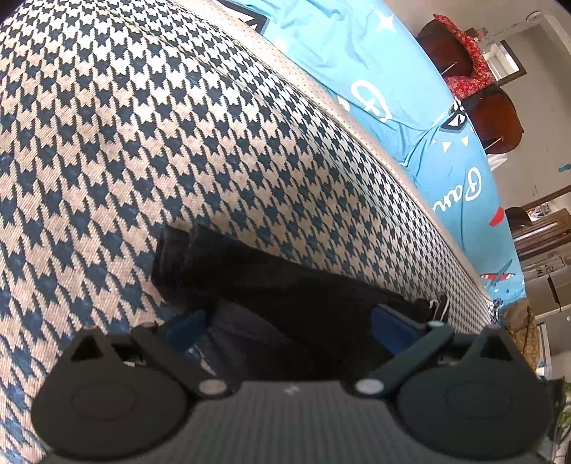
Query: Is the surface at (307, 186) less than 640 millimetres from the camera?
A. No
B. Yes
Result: B. Yes
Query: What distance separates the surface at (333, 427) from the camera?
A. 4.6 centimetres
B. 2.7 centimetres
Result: A. 4.6 centimetres
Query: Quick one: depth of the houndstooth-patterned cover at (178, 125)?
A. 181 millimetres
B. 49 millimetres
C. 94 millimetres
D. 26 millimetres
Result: A. 181 millimetres
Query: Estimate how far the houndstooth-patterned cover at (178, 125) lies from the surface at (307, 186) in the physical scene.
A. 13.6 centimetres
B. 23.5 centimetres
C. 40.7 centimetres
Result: A. 13.6 centimetres
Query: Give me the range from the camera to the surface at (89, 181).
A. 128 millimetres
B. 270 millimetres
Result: A. 128 millimetres
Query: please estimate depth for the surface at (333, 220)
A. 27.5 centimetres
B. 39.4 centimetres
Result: A. 27.5 centimetres
